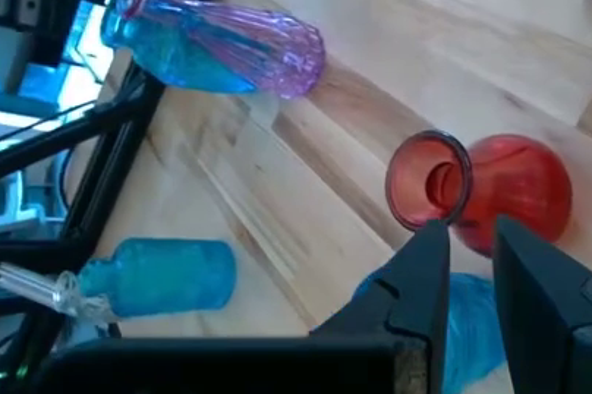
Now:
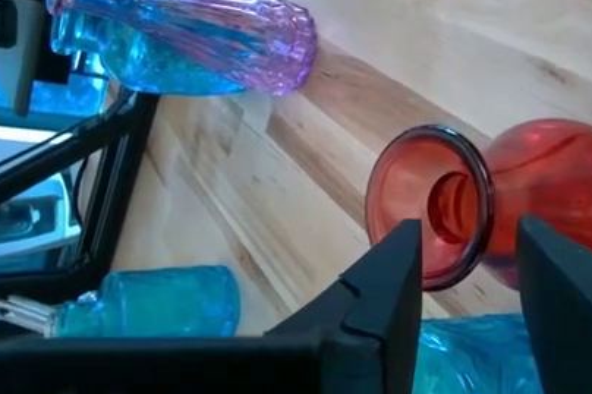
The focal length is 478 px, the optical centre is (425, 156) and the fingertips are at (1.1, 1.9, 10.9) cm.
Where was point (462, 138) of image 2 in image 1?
[456, 141]
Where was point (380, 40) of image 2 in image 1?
[380, 62]
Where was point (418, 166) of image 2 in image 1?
[423, 156]
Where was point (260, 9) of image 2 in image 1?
[281, 27]
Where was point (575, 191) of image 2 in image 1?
[524, 183]
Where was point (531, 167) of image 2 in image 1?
[495, 164]
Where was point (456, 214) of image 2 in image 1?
[441, 189]
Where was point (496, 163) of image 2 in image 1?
[473, 159]
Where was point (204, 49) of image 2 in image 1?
[232, 54]
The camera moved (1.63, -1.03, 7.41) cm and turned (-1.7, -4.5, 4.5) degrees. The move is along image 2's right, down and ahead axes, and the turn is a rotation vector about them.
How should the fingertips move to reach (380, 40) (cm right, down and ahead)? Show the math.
Same point in image 1: (380, 62)
Lens distortion: small
Without the rotation = (380, 62) rotated by (1.7, 4.5, -4.5) degrees = (410, 50)
Disparity in x = 410 - 380 = 30 px
Pixels from centre = 410 - 425 = -15 px
Depth = (focal length * move right - pixels from centre * move ahead) / disparity = (478 * 1.63 - (-15) * 7.41) / 30 = (779.14 - (-111.15)) / 30 = 890.29 / 30 = 29.7 cm
Right of the camera = (x - centre x) * depth / focal length = (380 - 425) * 29.7 / 478 = -2.8 cm
Down from the camera = (y - centre y) * depth / focal length = (40 - 156) * 29.7 / 478 = -7.2 cm
Offset = (right, down, depth) - fingertips = (-2.8, -7.2, 29.7) - (1.1, 1.9, 10.9) = (-3.9, -9.1, 18.8) cm
Between the fingers? no
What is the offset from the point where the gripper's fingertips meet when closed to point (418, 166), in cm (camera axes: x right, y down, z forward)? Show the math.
Same point in image 1: (423, 156)
Lens distortion: small
Without the rotation = (423, 156) rotated by (1.7, 4.5, -4.5) degrees = (460, 140)
Disparity in x = 460 - 418 = 42 px
Pixels from centre = 460 - 425 = 35 px
Depth = (focal length * move right - pixels from centre * move ahead) / disparity = (478 * 1.63 - 35 * 7.41) / 42 = (779.14 - 259.35) / 42 = 519.79 / 42 = 12.4 cm
Right of the camera = (x - centre x) * depth / focal length = (418 - 425) * 12.4 / 478 = -0.2 cm
Down from the camera = (y - centre y) * depth / focal length = (166 - 156) * 12.4 / 478 = 0.3 cm
Offset = (right, down, depth) - fingertips = (-0.2, 0.3, 12.4) - (1.1, 1.9, 10.9) = (-1.3, -1.6, 1.5) cm
Between the fingers? no
